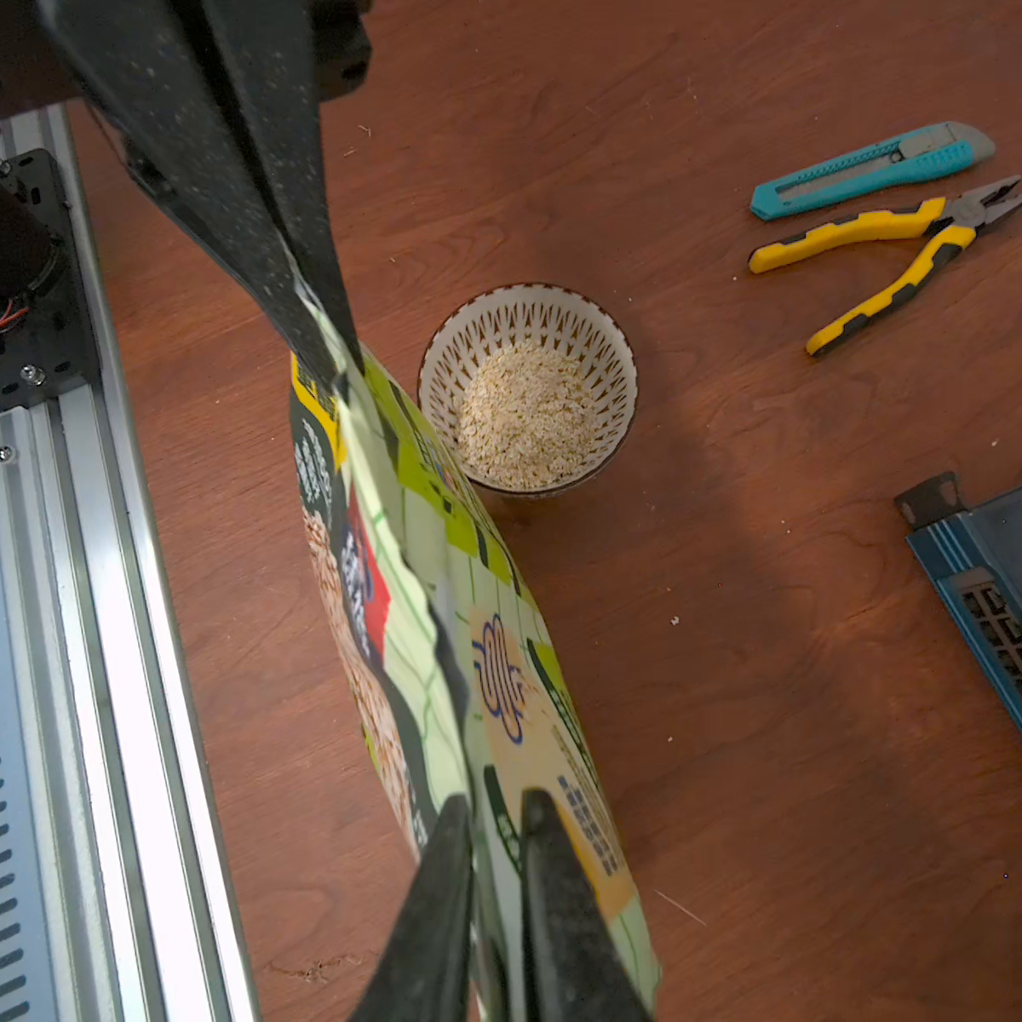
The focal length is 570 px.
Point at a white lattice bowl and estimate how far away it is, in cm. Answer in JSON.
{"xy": [523, 313], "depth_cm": 32.8}
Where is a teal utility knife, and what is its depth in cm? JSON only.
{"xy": [937, 151], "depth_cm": 38.3}
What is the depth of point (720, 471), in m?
0.34
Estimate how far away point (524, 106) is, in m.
0.43
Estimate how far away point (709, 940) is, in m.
0.27
